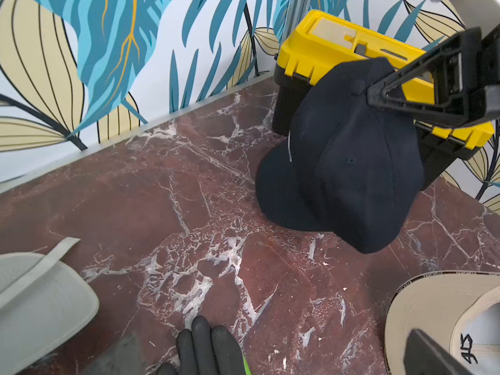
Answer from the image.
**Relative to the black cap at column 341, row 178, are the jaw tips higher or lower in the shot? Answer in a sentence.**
In the shot, the jaw tips appear lower than the black cap at column 341, row 178.

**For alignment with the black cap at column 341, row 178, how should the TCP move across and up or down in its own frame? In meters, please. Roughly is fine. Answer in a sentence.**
The alignment correction needed for the black cap at column 341, row 178 in the gripper's frame is 0.07m to the right and 0.02m down.

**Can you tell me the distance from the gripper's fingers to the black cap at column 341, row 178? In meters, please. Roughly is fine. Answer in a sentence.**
The black cap at column 341, row 178 sits 0.19m from the gripper's fingertips.

